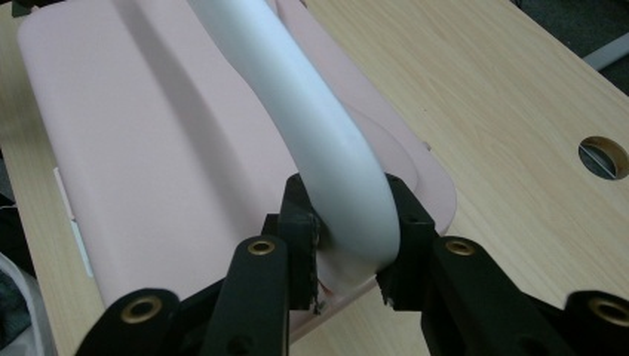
Kindly provide the distance between the pink lid at pixel (x=140, y=149) and the spot at (x=405, y=150). (in centimetres)
14
Depth to the pink lid at pixel (x=140, y=149), please. (in centimetres)
17
Let me know the depth of the spot at (x=454, y=42). (in centimetres)
38
At what distance from the camera does the spot at (x=518, y=119) appear? (in centimetres)
34
